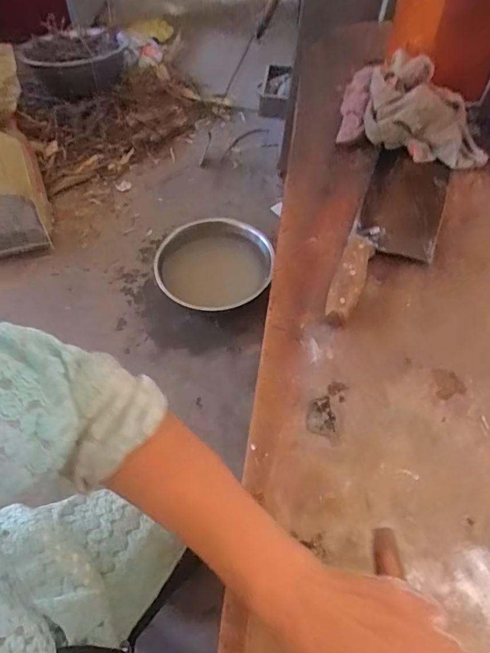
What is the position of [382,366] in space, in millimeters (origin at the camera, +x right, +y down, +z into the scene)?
(135, 43, 466)

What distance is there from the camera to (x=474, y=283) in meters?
0.521

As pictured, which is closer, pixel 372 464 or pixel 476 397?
pixel 372 464

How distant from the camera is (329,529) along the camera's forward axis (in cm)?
37.6

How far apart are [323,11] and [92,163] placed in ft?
2.362

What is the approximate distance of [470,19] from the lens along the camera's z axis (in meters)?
0.596

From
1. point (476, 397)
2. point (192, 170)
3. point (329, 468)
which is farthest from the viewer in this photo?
point (192, 170)

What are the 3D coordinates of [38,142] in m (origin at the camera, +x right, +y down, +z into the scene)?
(-0.633, -0.553, 1.386)

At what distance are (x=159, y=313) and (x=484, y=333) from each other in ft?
2.792

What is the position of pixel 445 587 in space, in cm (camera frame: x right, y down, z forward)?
(15.8, 20.9, 35.7)

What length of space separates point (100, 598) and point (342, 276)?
415mm

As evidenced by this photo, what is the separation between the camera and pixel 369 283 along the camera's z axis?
20.11 inches

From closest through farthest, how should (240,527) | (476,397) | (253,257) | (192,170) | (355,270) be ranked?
(240,527) < (476,397) < (355,270) < (253,257) < (192,170)

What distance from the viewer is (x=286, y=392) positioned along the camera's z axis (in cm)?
44.9

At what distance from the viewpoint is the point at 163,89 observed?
141.1cm

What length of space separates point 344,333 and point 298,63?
3.527 feet

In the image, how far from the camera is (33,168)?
1386 mm

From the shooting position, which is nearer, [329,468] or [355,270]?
[329,468]

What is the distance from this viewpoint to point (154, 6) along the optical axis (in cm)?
150.5

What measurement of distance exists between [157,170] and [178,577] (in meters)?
1.127

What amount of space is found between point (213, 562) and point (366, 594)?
9.9 centimetres

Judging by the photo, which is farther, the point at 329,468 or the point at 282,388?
the point at 282,388

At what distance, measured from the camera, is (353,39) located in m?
1.157
